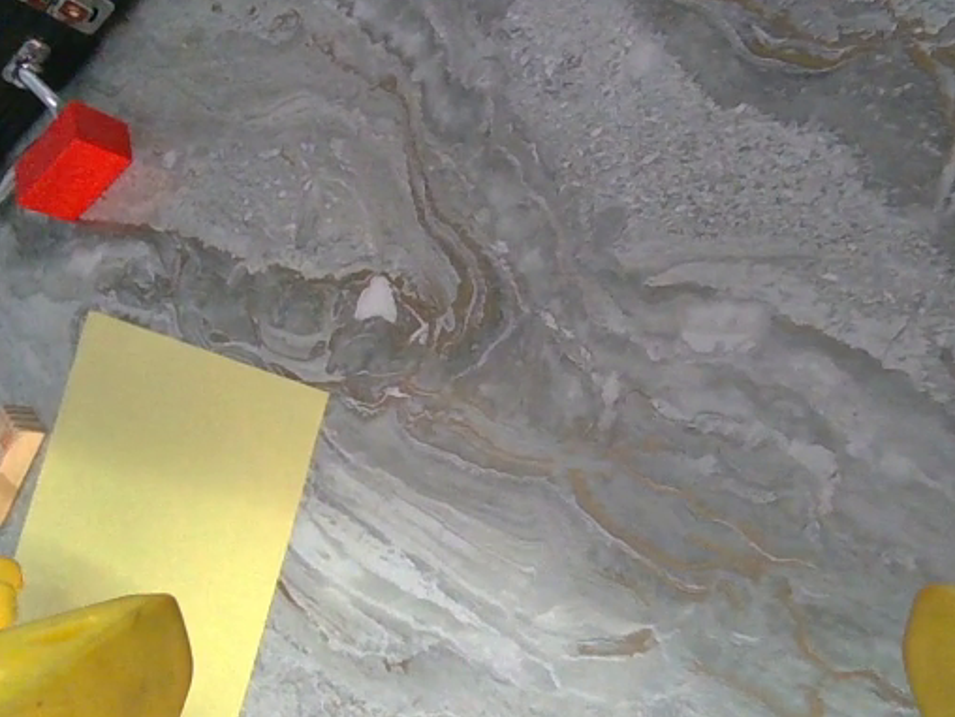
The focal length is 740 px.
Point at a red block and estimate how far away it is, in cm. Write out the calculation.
Position in the image: (72, 164)
Edges: (33, 209), (113, 117)
Apparent size = sqrt((113 - 33)**2 + (209 - 117)**2) = 122 px
Actual size ~ 6.7 cm
Distance = focal length * actual size / apparent size = 740 * 6.7 / 122 = 40.6 cm
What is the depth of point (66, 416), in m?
0.38
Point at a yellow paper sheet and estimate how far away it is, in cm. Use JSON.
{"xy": [181, 446], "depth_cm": 32.3}
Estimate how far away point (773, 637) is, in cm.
18.2
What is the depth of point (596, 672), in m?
0.20
